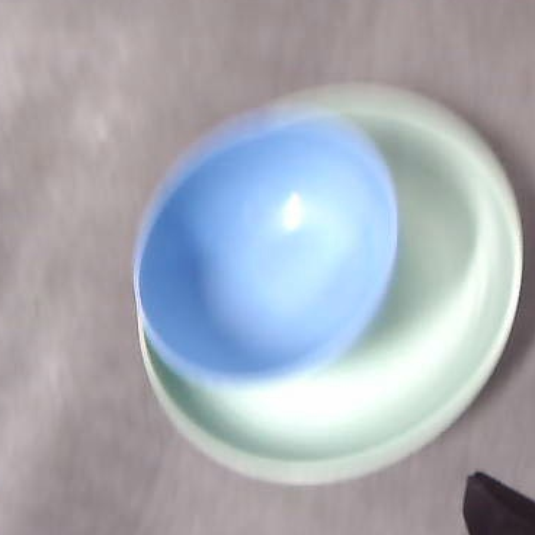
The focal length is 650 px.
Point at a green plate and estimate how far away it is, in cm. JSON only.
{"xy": [333, 423], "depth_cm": 32.6}
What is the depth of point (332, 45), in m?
0.383
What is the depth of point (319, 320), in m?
0.337
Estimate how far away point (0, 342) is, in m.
0.452
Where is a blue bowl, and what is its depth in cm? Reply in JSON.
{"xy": [265, 253], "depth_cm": 36.8}
